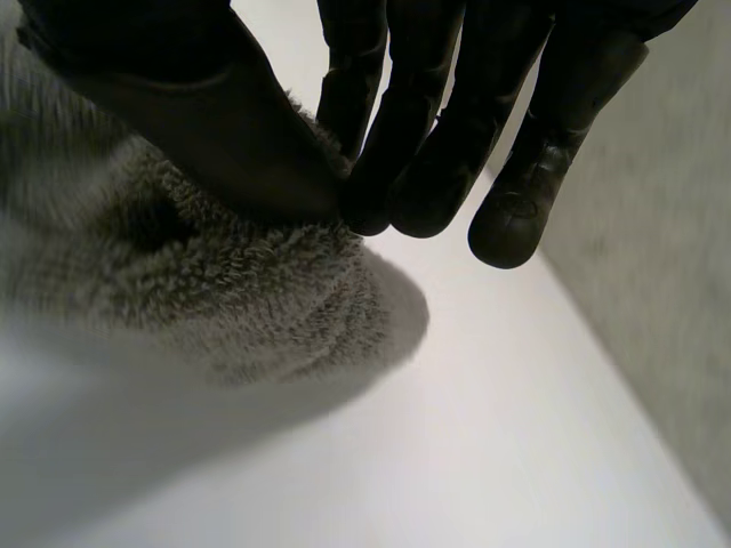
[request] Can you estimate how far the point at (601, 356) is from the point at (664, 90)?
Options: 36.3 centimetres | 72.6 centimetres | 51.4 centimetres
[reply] 36.3 centimetres
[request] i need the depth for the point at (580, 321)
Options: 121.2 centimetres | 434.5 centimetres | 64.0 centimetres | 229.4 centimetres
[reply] 64.0 centimetres
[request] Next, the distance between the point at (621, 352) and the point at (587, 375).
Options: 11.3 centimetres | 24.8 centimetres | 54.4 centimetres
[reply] 11.3 centimetres
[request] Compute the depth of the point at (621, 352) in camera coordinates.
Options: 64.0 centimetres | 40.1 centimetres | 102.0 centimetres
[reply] 64.0 centimetres
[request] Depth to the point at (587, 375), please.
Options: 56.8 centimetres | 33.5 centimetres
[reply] 56.8 centimetres
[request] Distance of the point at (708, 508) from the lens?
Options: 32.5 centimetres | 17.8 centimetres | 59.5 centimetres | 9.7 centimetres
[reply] 59.5 centimetres
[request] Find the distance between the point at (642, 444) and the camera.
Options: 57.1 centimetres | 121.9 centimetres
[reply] 57.1 centimetres
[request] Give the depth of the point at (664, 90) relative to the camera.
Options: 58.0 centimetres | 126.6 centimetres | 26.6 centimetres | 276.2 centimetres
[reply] 58.0 centimetres
